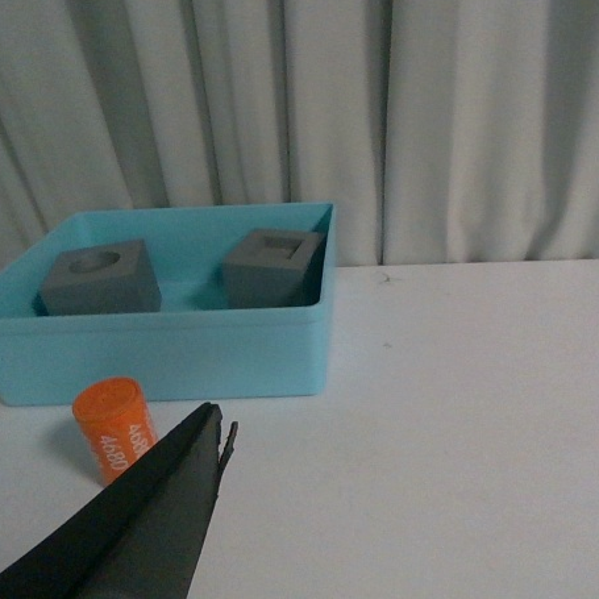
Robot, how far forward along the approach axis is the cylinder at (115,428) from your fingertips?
18.7 centimetres forward.
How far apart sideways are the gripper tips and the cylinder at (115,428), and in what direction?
About 18.5 centimetres left, I think.
